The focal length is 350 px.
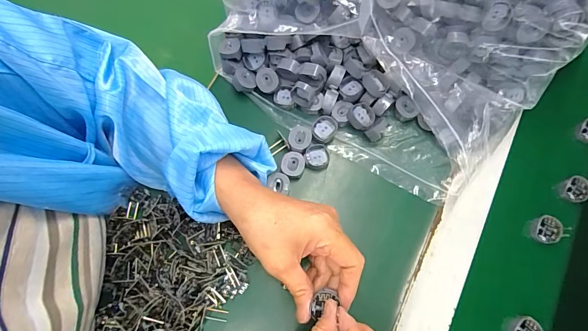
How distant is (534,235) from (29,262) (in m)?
0.47

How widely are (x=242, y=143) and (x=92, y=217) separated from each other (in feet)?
0.49

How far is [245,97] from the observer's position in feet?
1.38

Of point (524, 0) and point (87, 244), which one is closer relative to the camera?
point (87, 244)

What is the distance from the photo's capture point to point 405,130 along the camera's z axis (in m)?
0.41

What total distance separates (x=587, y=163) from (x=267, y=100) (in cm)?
38.6

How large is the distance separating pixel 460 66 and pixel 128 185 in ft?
1.23

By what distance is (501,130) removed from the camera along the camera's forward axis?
0.38 meters

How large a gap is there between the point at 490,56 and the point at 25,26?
0.42m

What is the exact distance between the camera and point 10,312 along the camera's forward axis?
243 mm

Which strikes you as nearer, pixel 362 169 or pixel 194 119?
pixel 194 119

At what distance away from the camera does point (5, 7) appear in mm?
268

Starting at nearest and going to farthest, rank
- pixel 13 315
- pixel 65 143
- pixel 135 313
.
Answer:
pixel 13 315
pixel 65 143
pixel 135 313

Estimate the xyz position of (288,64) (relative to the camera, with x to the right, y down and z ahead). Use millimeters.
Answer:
(-6, -110, 386)

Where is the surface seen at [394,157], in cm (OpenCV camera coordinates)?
(11.3, -0.9, 39.7)

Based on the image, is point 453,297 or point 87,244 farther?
point 453,297

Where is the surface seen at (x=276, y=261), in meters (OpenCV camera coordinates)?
(-0.015, 0.079, 0.293)

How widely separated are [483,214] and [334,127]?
0.18 m

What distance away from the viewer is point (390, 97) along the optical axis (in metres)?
0.40

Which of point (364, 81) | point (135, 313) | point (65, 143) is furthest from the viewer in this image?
point (364, 81)

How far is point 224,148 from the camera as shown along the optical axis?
1.003 feet

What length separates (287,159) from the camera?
15.14 inches

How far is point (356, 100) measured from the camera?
0.40m
